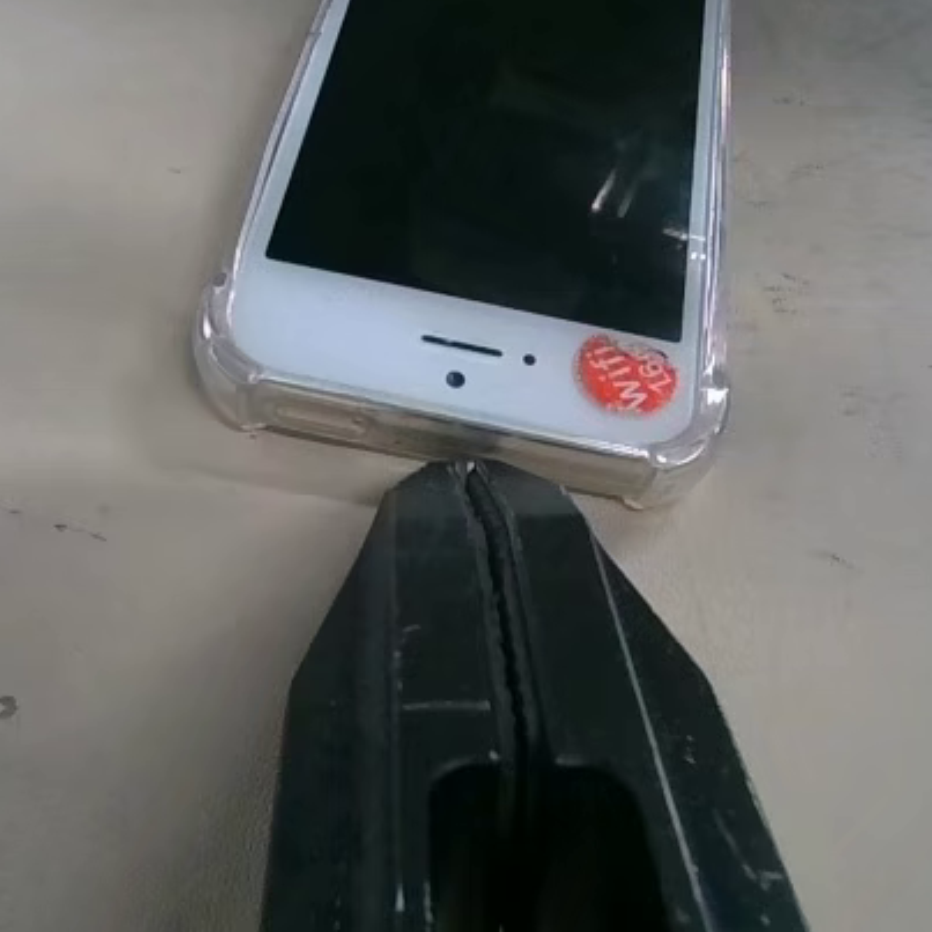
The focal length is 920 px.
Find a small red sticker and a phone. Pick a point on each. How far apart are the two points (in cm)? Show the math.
Small red sticker: at (627, 378), depth ≈ 10.3 cm
Phone: at (472, 267), depth ≈ 10.8 cm
Gap across the image ≈ 2.2 cm
Depth gap = 10.8 - 10.3 = 0.5 cm
Total distance = sqrt(gap across the image^2 + depth gap^2) = sqrt(2.2^2 + 0.5^2) = 2.3 cm
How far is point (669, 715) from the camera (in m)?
0.061
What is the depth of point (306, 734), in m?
0.062
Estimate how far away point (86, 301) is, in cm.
11.2
